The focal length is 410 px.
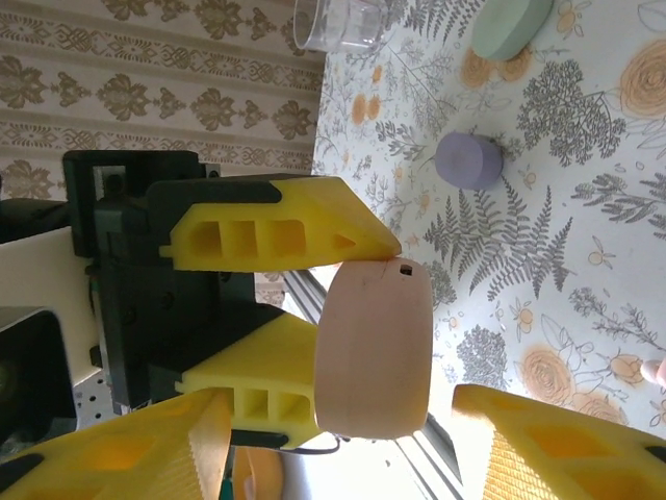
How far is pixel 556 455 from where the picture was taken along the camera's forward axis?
0.07m

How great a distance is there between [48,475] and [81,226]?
0.292 ft

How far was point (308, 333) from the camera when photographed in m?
0.15

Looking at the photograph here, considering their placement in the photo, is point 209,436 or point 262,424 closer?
point 209,436

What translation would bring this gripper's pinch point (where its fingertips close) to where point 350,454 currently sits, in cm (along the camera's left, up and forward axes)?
(-1.8, -24.8, 46.6)

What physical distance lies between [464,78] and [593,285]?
20.6 centimetres

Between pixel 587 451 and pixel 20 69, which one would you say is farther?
pixel 20 69

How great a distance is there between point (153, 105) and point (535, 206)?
23.26 inches

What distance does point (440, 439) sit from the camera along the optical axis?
15.16 inches

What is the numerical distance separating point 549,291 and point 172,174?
251 mm

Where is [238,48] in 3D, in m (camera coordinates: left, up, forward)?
(0.158, 0.328, 0.658)

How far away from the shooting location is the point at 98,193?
0.420 ft

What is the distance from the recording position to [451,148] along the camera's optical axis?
331 millimetres

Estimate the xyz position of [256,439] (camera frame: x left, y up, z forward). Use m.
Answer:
(0.025, -0.060, 0.128)

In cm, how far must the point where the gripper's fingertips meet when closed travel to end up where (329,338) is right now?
1.6

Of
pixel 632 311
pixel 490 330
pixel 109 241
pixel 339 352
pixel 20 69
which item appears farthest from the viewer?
pixel 20 69

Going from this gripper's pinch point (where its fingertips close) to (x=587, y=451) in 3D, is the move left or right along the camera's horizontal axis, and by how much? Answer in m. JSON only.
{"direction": "right", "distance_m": 0.040}

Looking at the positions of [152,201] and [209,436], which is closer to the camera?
[209,436]

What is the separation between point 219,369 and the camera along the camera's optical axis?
12.8cm

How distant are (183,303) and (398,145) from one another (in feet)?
1.15

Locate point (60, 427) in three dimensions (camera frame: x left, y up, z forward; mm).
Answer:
(72, -47, 106)

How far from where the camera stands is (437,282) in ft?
1.27

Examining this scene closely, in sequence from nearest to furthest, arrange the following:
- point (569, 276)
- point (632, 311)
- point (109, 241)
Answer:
1. point (109, 241)
2. point (632, 311)
3. point (569, 276)

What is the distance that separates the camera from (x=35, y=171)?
0.61 metres

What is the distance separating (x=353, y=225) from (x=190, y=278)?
0.07 meters

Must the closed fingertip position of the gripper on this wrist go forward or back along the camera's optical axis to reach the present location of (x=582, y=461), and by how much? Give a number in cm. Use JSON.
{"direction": "back", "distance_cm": 3.5}

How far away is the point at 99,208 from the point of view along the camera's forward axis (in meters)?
0.12
